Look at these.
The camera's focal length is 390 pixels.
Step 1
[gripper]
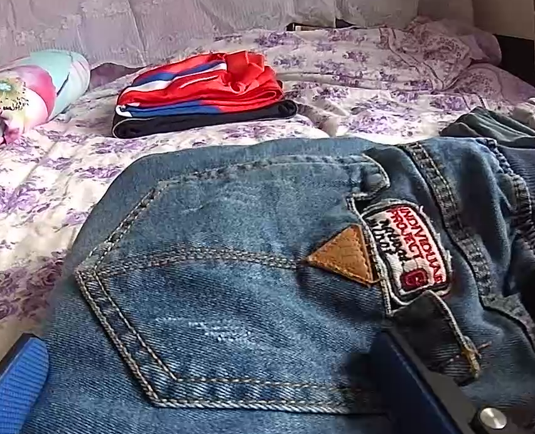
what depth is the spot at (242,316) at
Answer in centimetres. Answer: Around 10.7 centimetres.
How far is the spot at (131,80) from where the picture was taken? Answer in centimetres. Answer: Around 76.8 centimetres.
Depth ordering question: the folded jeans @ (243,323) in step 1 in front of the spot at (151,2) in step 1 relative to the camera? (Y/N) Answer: Y.
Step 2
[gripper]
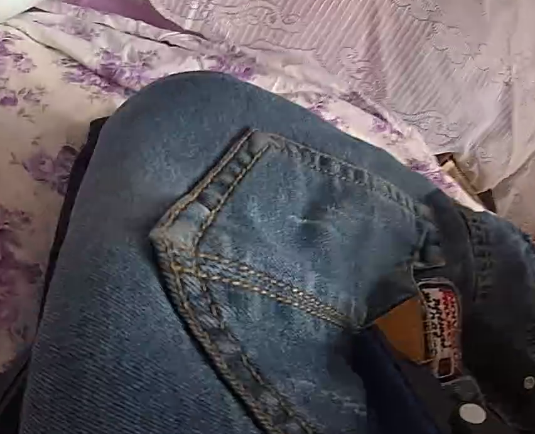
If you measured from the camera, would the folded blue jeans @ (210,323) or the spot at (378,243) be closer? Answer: The folded blue jeans @ (210,323).
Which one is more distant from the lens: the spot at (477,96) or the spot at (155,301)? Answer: The spot at (477,96).
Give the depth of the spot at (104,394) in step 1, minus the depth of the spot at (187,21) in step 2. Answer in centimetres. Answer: -26.6 centimetres.
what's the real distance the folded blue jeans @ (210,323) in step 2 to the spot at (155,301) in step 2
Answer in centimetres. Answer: Around 1.1 centimetres.
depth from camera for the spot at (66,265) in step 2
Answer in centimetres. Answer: Around 6.7 centimetres.
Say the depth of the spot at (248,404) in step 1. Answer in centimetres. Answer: Around 8.8 centimetres.
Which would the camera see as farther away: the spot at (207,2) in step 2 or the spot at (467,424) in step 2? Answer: The spot at (207,2) in step 2.
